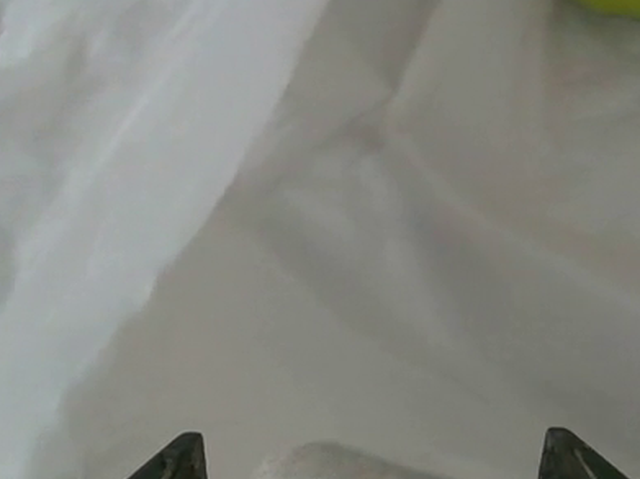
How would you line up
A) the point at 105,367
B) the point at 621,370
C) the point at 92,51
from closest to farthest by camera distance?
the point at 621,370 < the point at 105,367 < the point at 92,51

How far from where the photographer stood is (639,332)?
18.2 centimetres

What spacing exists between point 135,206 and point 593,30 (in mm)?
177

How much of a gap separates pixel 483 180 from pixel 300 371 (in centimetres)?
8.6

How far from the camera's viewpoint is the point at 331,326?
20.4 cm

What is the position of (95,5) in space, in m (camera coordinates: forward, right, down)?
(0.265, -0.091, -0.096)

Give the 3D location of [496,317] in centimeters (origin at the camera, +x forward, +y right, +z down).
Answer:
(19.3, 5.4, 2.4)

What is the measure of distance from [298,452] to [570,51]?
0.164 metres

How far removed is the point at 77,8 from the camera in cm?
26.6

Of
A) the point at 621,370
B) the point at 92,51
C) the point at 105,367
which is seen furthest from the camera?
the point at 92,51

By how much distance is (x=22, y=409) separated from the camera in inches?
8.52

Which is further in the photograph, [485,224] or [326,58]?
[326,58]

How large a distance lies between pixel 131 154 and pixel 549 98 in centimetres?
15.1

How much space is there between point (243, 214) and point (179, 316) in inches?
1.60

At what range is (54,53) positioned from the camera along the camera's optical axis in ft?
0.863

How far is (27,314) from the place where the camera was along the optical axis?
23.0 cm

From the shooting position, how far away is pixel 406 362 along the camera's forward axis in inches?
7.66

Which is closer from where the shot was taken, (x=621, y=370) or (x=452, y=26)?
(x=621, y=370)

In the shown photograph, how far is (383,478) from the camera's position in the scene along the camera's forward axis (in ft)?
0.604

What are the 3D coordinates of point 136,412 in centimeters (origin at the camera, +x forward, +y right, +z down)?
(20.9, -5.8, 5.5)

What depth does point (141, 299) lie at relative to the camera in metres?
0.222

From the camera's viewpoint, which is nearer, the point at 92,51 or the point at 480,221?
the point at 480,221

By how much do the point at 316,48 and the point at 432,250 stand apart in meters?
0.096
